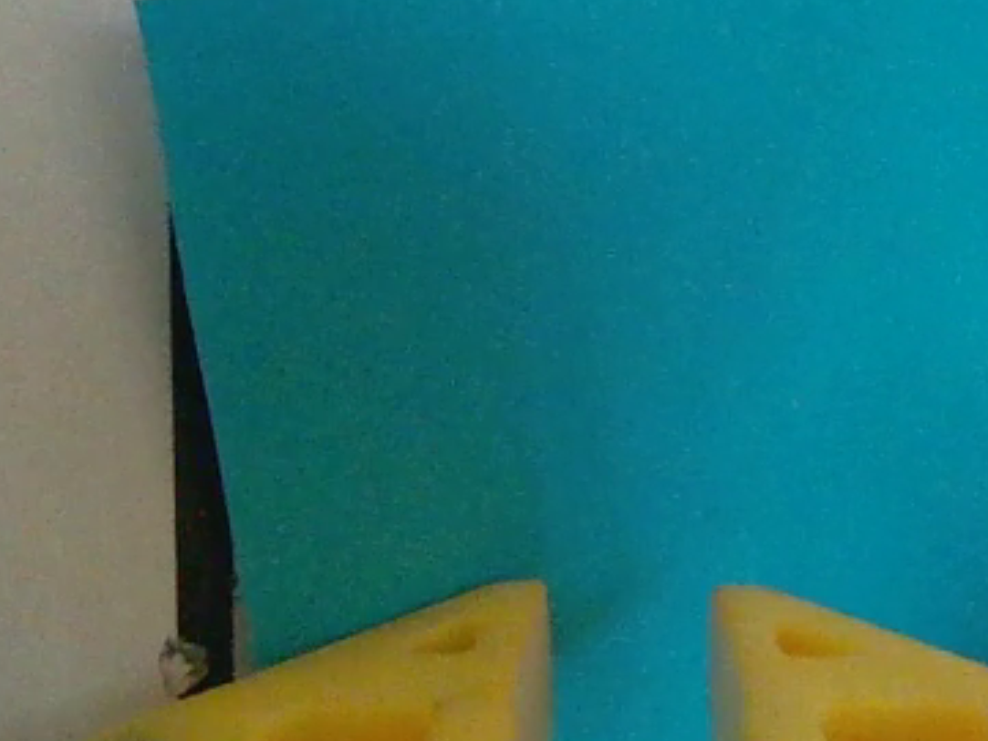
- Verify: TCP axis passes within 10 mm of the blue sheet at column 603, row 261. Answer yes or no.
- no
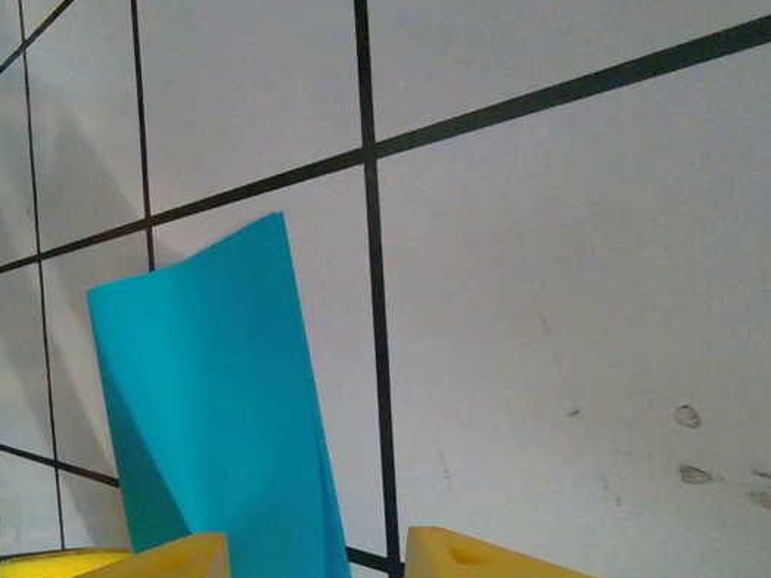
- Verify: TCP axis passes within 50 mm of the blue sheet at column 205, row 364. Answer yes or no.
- yes
